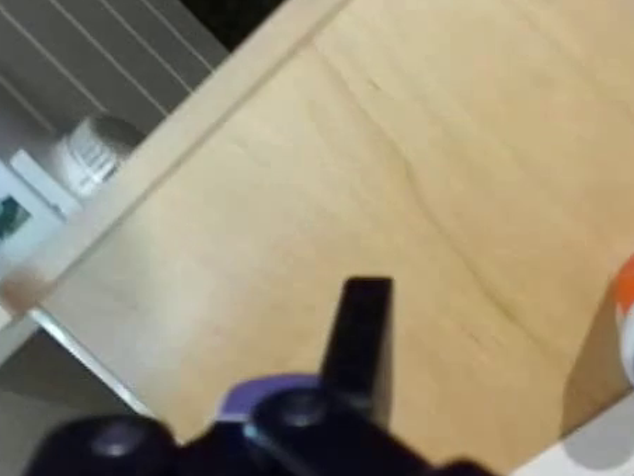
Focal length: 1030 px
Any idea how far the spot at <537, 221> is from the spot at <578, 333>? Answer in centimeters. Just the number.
6.3
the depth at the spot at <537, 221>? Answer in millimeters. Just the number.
498
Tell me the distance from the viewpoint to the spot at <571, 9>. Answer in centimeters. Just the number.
46.1
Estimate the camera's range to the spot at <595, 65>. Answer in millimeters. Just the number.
467
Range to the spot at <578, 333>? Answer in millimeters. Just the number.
511
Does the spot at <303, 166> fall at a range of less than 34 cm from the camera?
no
